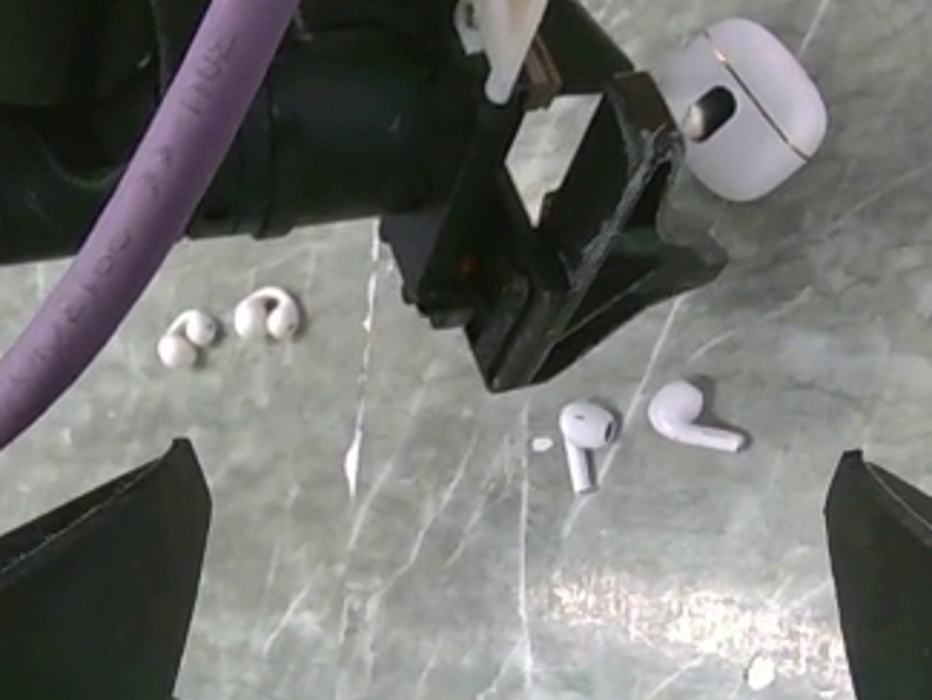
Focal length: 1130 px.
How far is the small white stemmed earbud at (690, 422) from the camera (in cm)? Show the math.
True span ~ 2.6 cm
Edges: (658, 390), (717, 449)
Span in pixels = sqrt((717 - 658)**2 + (449 - 390)**2) = 83 px
Distance = focal length * true span / span in pixels = 1130 * 2.6 / 83 = 35.4 cm
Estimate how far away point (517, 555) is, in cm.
40.1
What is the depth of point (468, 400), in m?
0.416
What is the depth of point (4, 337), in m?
0.568
